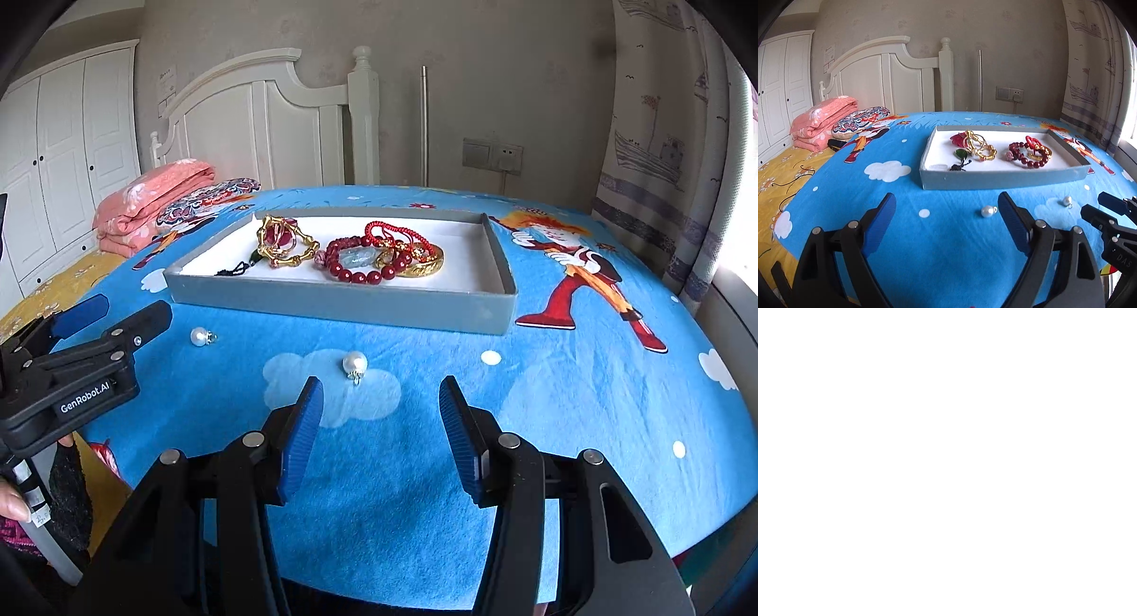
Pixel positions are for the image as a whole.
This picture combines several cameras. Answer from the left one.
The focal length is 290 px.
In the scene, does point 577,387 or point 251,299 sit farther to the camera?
point 251,299

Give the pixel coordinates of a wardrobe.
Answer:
(62, 143)

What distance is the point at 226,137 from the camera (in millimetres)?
980

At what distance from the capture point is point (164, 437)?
0.122 metres

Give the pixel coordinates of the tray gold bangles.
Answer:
(284, 246)

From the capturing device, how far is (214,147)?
103.3cm

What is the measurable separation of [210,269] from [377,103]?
0.783 m

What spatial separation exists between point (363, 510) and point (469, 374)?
0.096m

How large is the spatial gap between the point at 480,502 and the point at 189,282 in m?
0.254

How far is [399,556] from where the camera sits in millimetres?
84

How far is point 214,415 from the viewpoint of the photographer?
139mm

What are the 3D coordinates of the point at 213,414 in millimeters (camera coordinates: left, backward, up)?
(95, -139, -57)

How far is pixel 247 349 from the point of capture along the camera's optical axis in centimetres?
18.3

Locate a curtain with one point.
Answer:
(663, 143)

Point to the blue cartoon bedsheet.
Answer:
(426, 475)

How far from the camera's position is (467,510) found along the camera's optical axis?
0.098 metres

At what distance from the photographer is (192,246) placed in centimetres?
36.0

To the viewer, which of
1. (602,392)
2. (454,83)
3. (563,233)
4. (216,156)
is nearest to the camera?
(602,392)

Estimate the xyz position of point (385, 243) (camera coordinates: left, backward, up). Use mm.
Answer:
(-3, -242, 59)

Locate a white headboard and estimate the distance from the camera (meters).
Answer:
(266, 114), 0.859 meters

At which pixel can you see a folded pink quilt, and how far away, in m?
(152, 200), 0.836 m

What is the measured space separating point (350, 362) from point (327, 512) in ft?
0.270

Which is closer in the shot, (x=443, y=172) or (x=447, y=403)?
(x=447, y=403)
